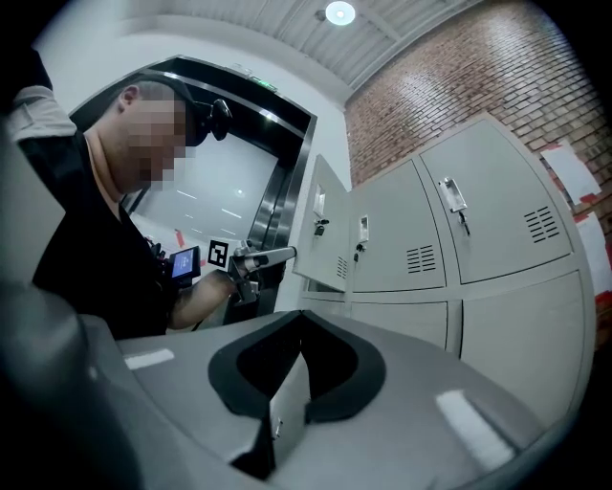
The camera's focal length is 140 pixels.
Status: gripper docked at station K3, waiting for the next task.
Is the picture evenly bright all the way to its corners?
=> No, the corners are dark, as in a fisheye view.
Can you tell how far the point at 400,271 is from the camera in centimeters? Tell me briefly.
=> Around 32.4 centimetres.
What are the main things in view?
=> Metal lockers, keys, a person, a hand-held device with a screen, a ceiling light, papers on the wall
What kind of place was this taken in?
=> Indoors, beside lockers and a brick wall
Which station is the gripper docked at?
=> The gripper is docked at station K3.
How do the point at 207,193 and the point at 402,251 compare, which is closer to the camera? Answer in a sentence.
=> The point at 402,251 sits closer.
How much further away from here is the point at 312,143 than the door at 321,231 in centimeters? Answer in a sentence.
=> It's 84.6 centimetres farther away.
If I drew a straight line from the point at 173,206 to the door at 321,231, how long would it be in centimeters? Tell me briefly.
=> Somewhere around 85.7 centimetres.
